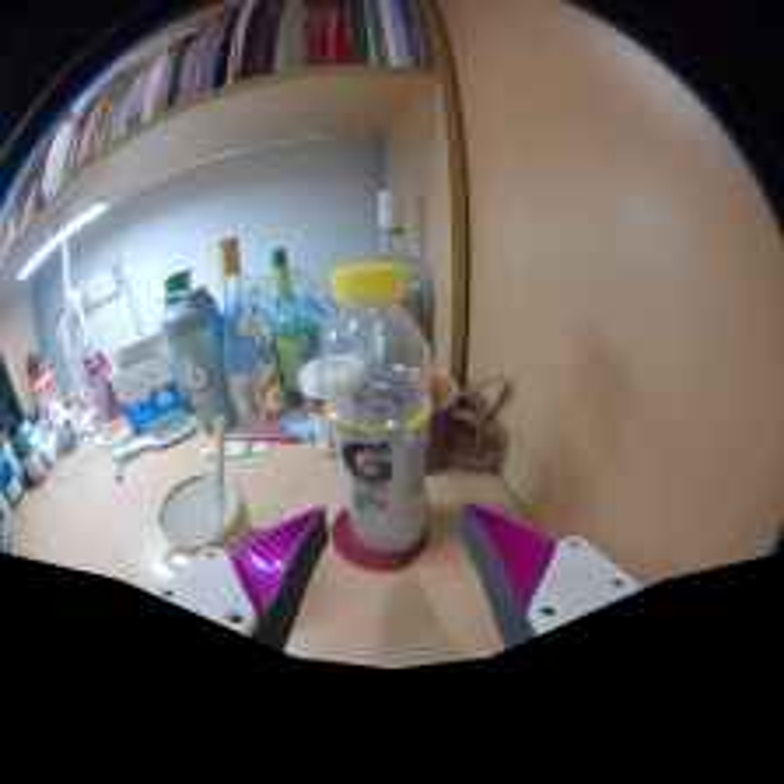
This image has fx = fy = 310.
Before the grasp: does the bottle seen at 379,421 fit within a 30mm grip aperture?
No.

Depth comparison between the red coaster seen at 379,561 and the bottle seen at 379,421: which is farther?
The red coaster.

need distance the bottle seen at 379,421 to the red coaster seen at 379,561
16.1cm.

